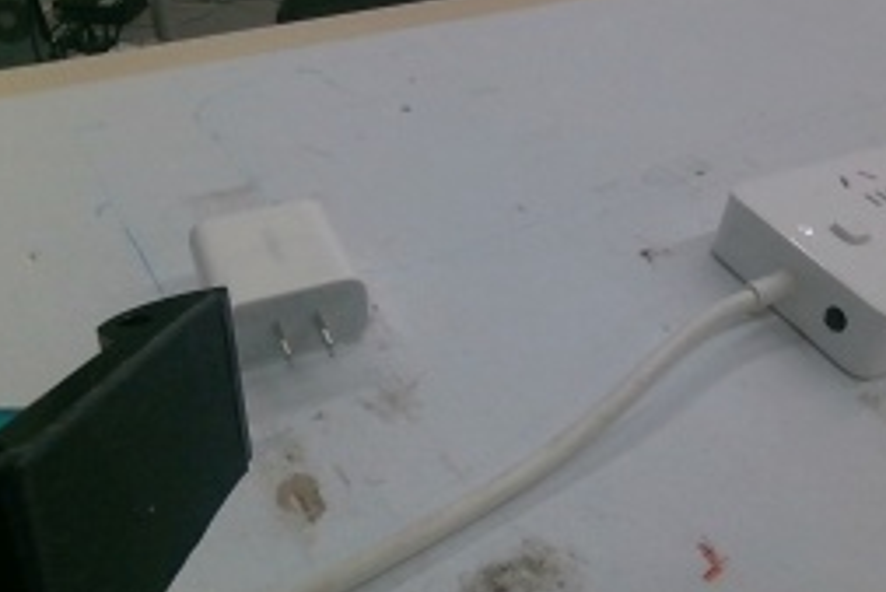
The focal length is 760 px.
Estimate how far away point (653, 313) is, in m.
0.28
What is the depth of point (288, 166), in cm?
33.6
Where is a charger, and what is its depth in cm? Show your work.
Pixel: (267, 250)
Opposite edges: (246, 211), (315, 349)
Size in the image = √((315 - 246)² + (349 - 211)²) = 154 px
Real size ≈ 5.3 cm
Depth = focal length × real size / size in the image = 760 × 5.3 / 154 = 26.2 cm
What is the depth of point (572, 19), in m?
0.50
